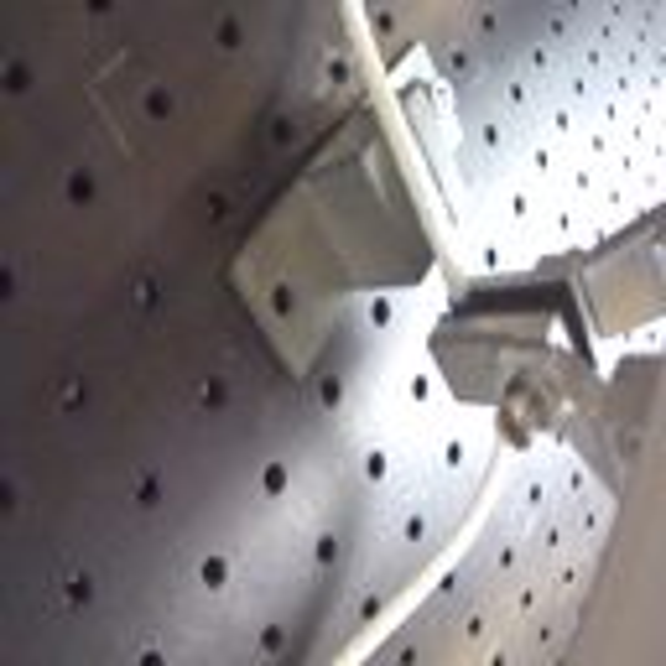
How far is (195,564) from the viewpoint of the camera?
12.9 cm

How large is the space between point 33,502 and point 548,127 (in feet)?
0.70

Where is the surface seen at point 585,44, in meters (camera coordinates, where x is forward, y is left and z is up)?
(0.239, -0.123, 0.110)

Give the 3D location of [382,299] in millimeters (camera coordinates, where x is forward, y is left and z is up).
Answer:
(167, -14, 9)

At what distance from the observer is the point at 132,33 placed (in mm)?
116

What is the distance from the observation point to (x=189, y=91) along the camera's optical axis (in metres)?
0.12

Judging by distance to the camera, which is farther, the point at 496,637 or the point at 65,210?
the point at 496,637

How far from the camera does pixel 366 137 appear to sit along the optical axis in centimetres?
14.1

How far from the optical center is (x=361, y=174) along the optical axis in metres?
0.12

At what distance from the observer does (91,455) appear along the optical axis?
0.372ft

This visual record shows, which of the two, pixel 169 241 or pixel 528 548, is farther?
pixel 528 548

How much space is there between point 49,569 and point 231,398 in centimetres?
5.5

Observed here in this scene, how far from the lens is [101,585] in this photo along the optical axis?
0.376ft

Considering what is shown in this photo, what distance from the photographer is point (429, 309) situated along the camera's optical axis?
17.4 centimetres

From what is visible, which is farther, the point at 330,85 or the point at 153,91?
the point at 330,85

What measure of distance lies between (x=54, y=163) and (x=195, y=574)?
0.08 metres

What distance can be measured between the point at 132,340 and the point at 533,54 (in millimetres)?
190

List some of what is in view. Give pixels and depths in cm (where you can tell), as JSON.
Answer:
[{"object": "cable", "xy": [398, 143]}, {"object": "grey clip block", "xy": [325, 231], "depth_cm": 14.5}]
